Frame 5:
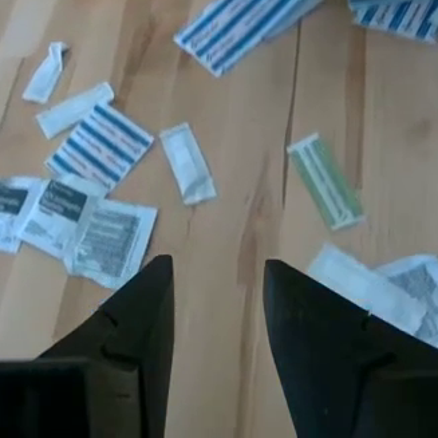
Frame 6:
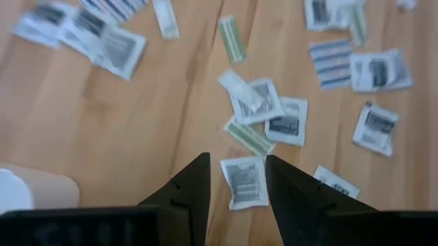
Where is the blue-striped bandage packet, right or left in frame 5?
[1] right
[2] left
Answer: [2]
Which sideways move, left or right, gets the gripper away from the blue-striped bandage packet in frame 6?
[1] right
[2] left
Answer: [2]
